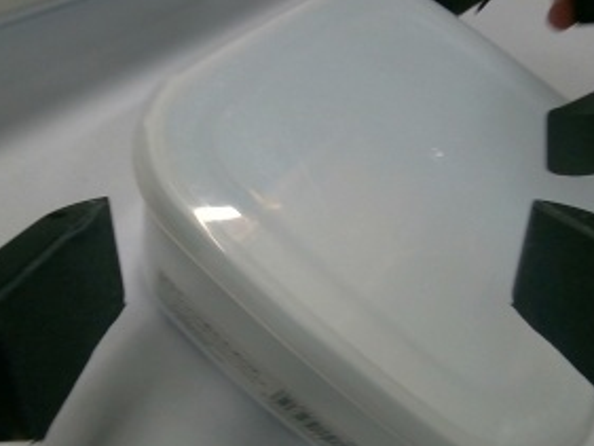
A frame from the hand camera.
The estimated depth of the spot at pixel (197, 387) from the camera is 5.1 inches.
The camera is separated from the spot at pixel (34, 193) by 5.6 inches.
The camera is separated from the spot at pixel (254, 396) by 5.2 inches.
The spot at pixel (108, 119) sits 6.6 inches from the camera.
As the crow flies, the spot at pixel (108, 119) to the spot at pixel (34, 193) is 1.6 inches.
From where the picture was taken, the spot at pixel (49, 36) is about 6.9 inches away.
The spot at pixel (39, 421) sits 2.9 inches from the camera.
